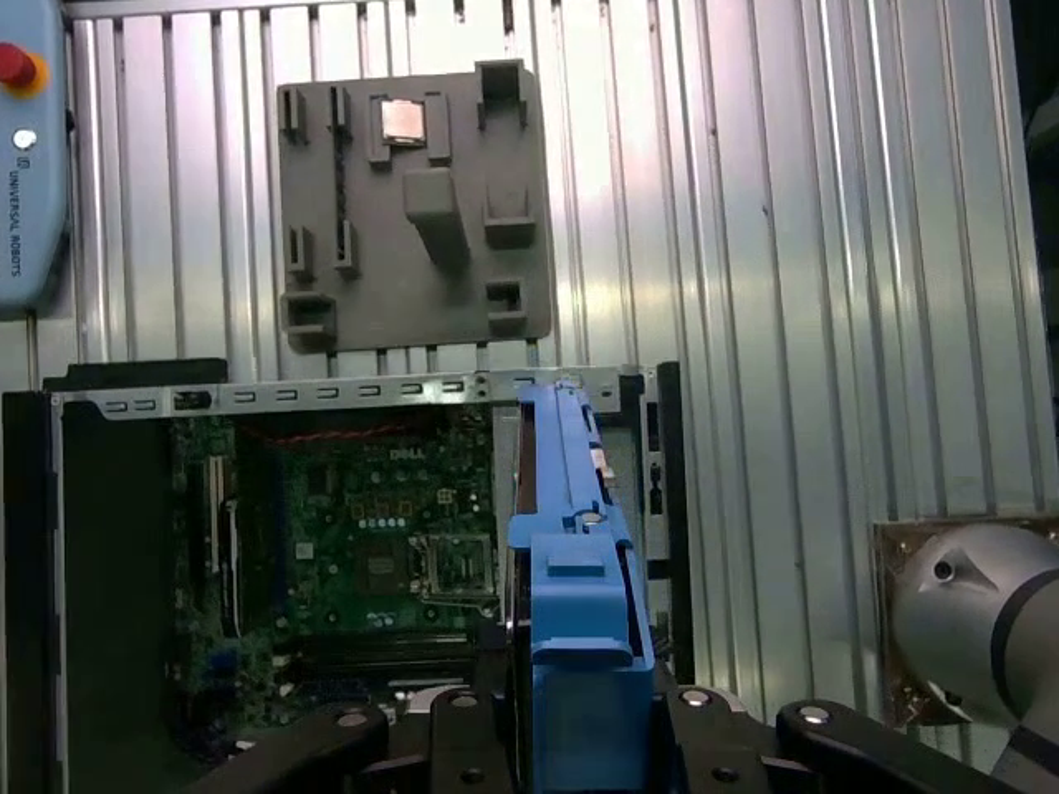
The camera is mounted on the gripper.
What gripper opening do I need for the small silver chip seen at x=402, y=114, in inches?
1.3
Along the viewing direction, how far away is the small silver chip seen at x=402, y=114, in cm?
51.5
